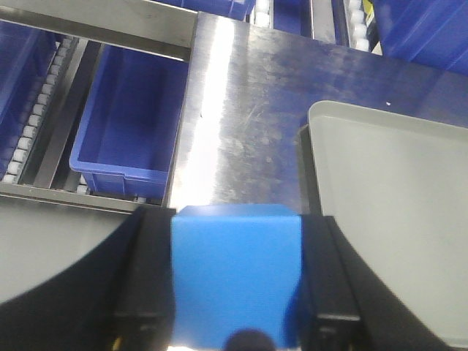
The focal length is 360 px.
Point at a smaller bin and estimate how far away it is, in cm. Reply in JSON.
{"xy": [128, 128], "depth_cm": 105.5}
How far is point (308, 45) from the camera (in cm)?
50.3
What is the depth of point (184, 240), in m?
0.092
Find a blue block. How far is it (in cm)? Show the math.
Pixel: (234, 252)
Endpoints: (172, 276), (300, 276)
Apparent size = 300 − 172 = 128 px
True size ≈ 3.3 cm
Depth = focal length × true size / apparent size = 360 × 3.3 / 128 = 9.3 cm
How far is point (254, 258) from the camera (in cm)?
9.3
